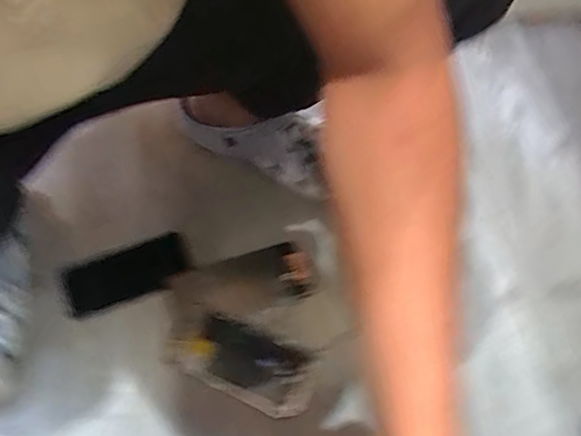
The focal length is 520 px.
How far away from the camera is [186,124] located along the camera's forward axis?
710 millimetres

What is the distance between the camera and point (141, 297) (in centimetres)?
60.5

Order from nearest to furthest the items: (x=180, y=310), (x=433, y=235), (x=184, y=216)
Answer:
1. (x=433, y=235)
2. (x=180, y=310)
3. (x=184, y=216)

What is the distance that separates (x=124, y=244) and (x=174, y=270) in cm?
7.4

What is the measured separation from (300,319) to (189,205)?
0.669ft

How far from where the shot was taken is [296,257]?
2.034 ft

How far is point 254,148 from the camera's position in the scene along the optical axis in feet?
2.158

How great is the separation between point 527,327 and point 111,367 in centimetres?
46.5

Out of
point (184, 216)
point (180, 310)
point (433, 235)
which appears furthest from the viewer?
point (184, 216)

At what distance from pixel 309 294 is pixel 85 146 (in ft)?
1.190

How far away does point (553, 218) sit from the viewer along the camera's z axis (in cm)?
66.6

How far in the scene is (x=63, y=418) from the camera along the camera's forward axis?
0.532 m

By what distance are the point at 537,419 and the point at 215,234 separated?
413mm

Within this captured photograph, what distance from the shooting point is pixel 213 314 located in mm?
597

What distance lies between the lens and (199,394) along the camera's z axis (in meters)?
0.559

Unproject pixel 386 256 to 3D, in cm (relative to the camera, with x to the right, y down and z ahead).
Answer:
(5.4, 2.2, 29.4)

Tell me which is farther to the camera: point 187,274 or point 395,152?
point 187,274

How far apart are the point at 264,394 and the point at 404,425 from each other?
30.3 cm

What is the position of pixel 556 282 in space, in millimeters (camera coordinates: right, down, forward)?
(313, 76, 614)

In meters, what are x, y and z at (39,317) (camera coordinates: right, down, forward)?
(-0.276, 0.110, 0.575)

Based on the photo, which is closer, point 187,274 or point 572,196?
point 187,274

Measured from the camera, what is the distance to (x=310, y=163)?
0.664 meters

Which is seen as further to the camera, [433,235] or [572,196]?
[572,196]
